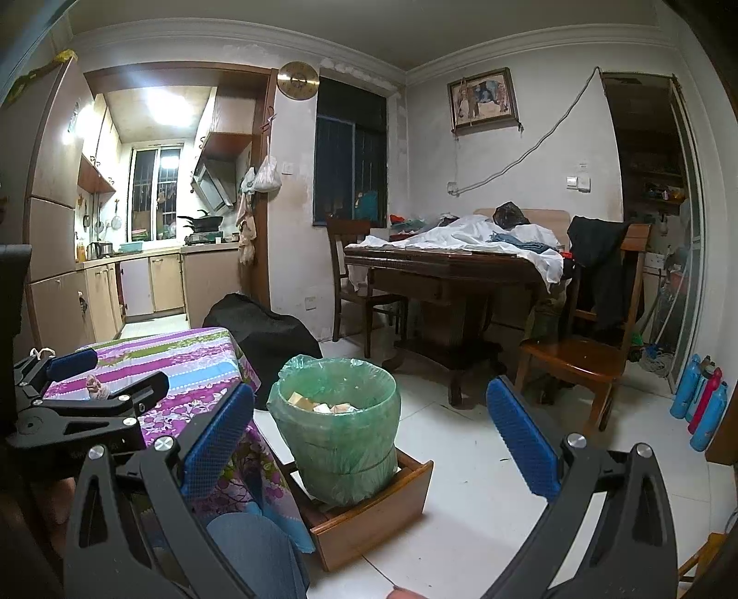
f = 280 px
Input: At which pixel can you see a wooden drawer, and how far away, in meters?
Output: 369,521, 0.50 m
